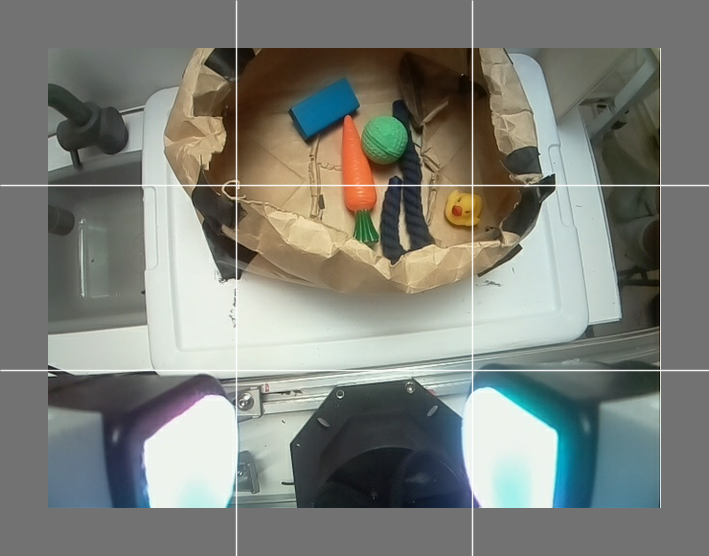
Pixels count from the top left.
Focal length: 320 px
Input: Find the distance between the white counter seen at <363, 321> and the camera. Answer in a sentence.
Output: It's 0.285 m away.
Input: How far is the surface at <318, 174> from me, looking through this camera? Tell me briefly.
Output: 0.299 m.
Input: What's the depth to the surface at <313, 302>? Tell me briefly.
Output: Approximately 0.288 m.
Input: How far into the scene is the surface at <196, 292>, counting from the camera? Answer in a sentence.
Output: It's 0.292 m away.
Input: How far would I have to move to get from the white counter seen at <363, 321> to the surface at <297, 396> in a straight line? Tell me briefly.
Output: Around 0.089 m, point to point.
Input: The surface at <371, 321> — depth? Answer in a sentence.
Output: The camera is 0.285 m from the surface at <371, 321>.
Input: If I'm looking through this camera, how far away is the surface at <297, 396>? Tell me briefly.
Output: 0.281 m or so.
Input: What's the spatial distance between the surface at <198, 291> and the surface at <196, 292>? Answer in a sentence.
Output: That's roughly 0.002 m.
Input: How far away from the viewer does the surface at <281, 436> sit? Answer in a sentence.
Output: The surface at <281, 436> sits about 0.278 m away.
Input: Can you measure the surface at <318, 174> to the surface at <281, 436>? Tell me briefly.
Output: roughly 0.243 m
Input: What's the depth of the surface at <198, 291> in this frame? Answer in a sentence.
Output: It's roughly 0.292 m from the lens.
